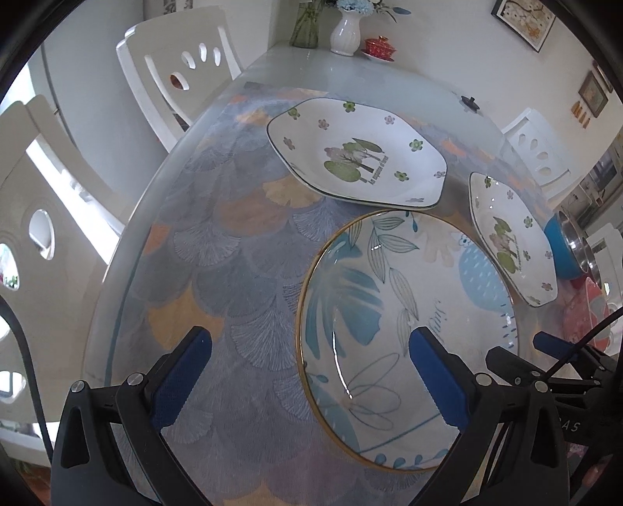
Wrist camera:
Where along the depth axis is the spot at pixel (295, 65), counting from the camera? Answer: 41.0 cm
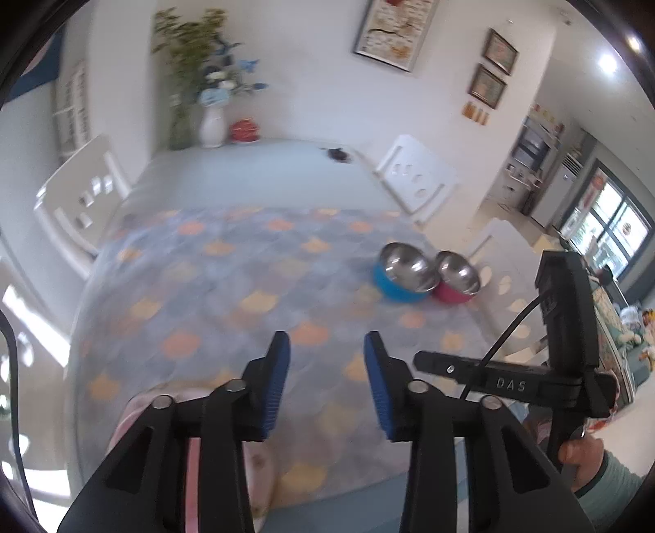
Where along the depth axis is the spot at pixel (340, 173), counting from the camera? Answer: 78.3 cm
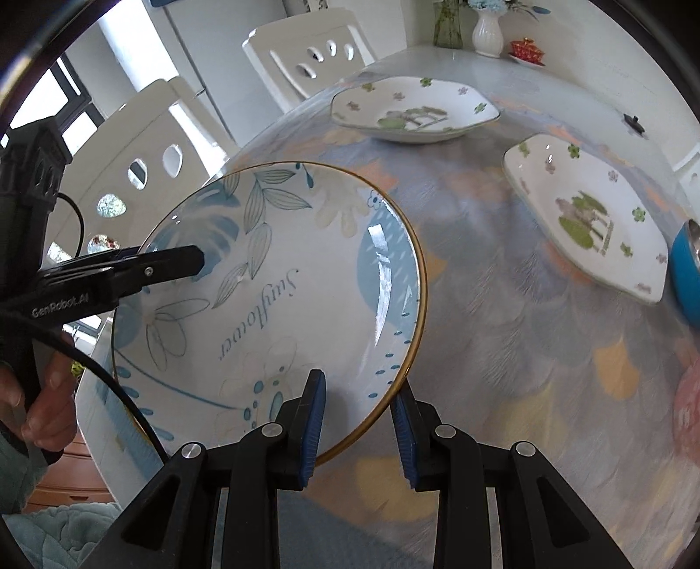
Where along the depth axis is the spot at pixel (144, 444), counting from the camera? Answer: 15.8 cm
